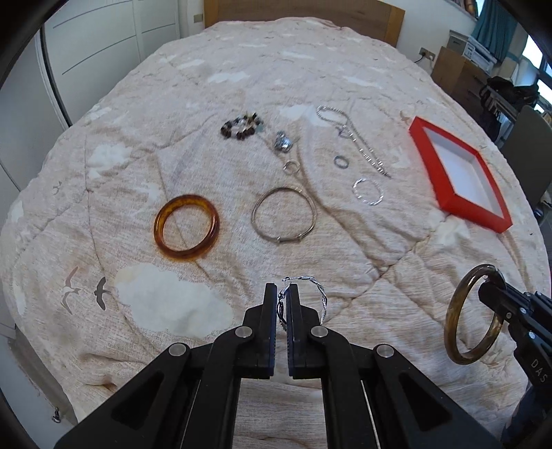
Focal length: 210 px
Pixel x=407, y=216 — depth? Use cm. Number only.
22.3
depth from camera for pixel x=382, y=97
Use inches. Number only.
16.1
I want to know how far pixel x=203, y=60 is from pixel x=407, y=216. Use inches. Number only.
28.5
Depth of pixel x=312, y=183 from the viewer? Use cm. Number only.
23.7
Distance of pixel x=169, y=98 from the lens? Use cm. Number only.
33.0
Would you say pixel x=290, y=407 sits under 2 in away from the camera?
Nope.
